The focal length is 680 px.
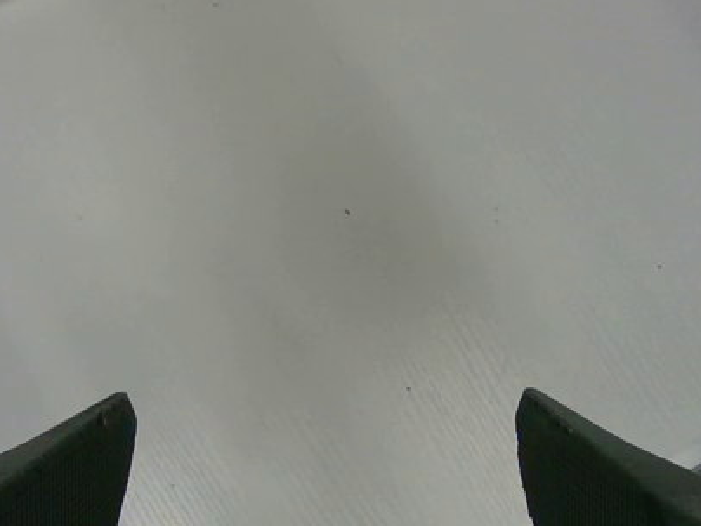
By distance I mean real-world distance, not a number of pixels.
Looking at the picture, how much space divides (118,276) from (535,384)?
0.738ft

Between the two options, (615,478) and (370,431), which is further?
(370,431)

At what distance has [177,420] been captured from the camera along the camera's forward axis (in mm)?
333

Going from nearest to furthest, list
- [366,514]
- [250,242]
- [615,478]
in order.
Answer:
[615,478]
[366,514]
[250,242]

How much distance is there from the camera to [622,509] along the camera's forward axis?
3.64 inches

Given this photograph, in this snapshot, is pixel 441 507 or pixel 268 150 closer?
pixel 441 507

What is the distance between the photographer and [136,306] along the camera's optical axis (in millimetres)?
343

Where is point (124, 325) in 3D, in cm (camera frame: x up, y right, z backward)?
(-3.2, -11.5, -34.0)

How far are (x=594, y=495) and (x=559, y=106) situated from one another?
330 millimetres

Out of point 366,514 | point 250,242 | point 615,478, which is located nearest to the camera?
point 615,478

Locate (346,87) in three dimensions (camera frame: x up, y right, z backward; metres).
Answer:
(0.095, -0.003, -0.383)

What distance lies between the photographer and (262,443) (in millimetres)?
336

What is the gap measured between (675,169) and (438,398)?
0.192m

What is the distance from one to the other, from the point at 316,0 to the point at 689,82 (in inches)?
8.72

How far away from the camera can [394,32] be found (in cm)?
39.4

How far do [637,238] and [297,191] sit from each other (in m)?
0.191

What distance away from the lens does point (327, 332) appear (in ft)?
1.156

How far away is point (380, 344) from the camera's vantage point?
0.355 meters

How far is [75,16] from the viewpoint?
37.2cm

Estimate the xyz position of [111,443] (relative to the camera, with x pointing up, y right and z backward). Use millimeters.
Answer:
(-36, -47, -130)

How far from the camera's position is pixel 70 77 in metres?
0.364

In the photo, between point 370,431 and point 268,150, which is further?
point 268,150

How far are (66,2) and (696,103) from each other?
35.9 centimetres
